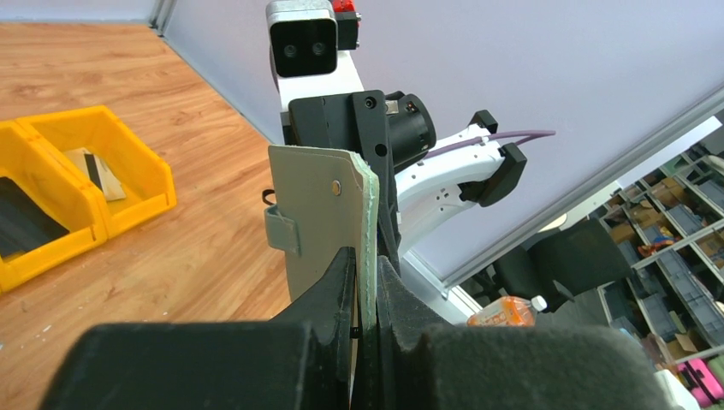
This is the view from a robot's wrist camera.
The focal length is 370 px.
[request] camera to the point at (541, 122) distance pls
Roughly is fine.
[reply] 76 cm
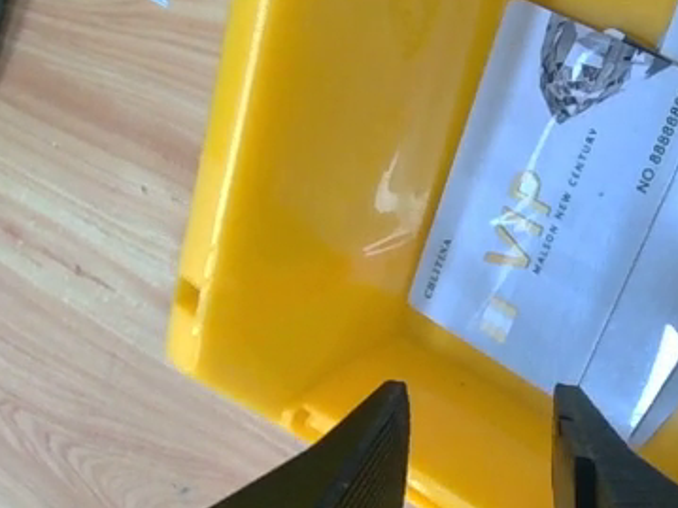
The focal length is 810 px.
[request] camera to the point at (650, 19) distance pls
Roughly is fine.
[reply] 17 cm
